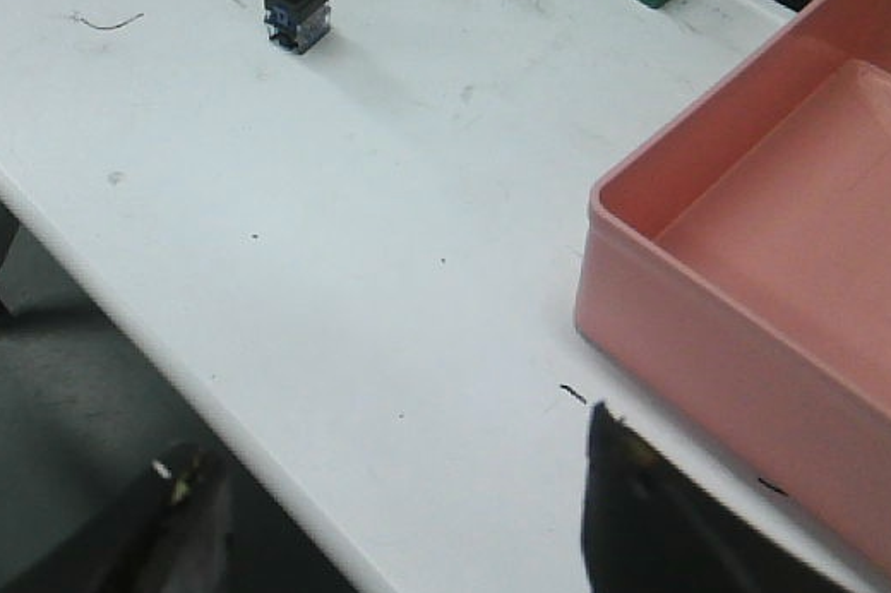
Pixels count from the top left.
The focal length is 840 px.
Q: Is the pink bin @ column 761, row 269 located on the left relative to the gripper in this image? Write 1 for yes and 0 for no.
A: 0
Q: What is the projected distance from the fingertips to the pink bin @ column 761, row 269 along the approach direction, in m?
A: 0.331 m
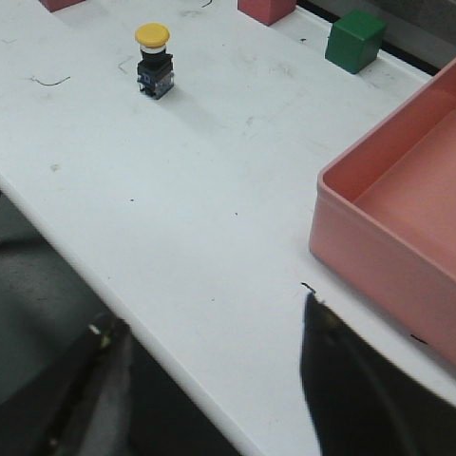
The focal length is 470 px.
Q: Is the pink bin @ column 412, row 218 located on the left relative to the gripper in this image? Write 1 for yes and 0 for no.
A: 0
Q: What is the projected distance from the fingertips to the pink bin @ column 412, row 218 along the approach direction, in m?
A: 0.331 m
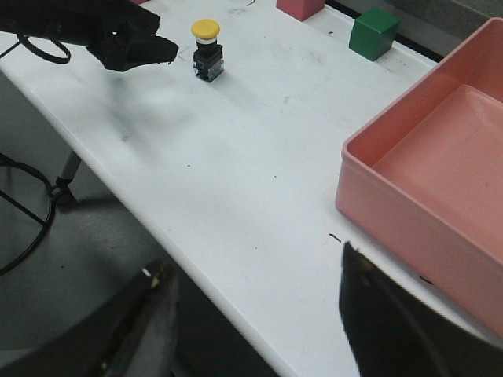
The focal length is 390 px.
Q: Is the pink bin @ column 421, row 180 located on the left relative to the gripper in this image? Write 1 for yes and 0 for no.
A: 0
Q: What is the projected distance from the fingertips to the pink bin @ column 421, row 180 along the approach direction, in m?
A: 0.331 m
